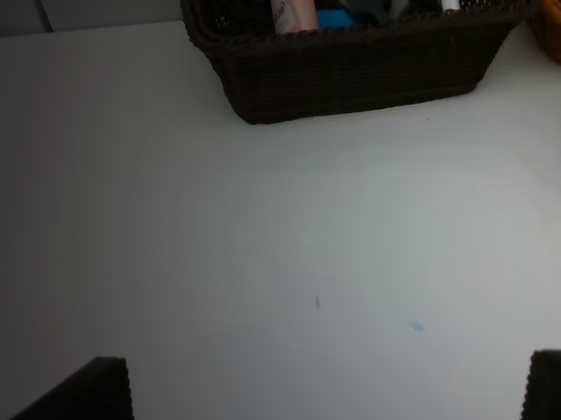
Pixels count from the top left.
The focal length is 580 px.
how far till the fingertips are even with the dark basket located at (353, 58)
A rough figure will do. 408 mm
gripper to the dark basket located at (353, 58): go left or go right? right
